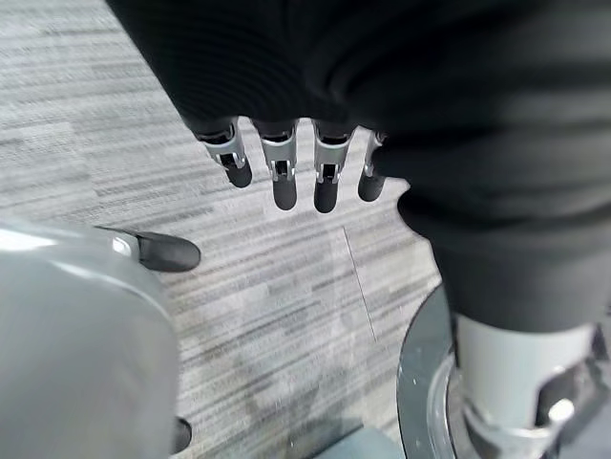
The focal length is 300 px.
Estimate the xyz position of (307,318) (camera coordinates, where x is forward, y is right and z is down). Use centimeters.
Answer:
(61.4, -1.0, 14.9)

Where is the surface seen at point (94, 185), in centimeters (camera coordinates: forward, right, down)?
(45.5, -33.0, -9.3)

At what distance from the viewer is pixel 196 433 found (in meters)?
0.52

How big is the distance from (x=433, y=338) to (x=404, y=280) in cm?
31.7

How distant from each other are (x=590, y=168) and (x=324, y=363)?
64.3cm

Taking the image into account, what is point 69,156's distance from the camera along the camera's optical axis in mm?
442

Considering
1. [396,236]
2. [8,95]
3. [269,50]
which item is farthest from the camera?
[396,236]

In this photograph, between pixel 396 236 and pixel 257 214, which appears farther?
pixel 396 236

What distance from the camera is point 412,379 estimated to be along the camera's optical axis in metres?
0.44

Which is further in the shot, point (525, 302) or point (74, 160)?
point (74, 160)

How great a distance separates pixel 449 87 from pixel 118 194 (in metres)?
0.54

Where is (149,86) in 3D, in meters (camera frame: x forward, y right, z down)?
(0.487, -0.265, -0.259)

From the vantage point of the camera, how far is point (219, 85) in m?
0.07

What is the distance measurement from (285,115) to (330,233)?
1.832 feet

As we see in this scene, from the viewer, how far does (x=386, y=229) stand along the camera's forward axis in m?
0.71

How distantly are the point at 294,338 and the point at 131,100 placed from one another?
1.649 feet

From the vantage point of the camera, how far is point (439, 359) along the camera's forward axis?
0.41m

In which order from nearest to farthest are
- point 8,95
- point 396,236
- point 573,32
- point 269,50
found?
point 573,32
point 269,50
point 8,95
point 396,236

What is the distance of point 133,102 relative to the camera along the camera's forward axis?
1.566 ft

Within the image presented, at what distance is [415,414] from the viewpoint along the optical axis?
1.406 feet

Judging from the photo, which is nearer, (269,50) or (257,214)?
(269,50)

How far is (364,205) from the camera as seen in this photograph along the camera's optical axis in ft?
2.23

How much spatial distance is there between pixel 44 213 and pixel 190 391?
13.91 inches
